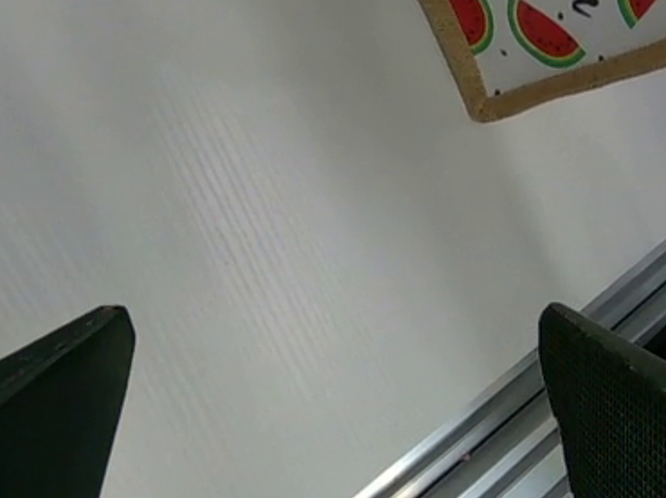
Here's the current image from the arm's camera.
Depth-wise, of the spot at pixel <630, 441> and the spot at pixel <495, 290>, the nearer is the spot at pixel <630, 441>.
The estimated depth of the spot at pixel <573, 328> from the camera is 128 millimeters.
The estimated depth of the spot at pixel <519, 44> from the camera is 354 millimeters.
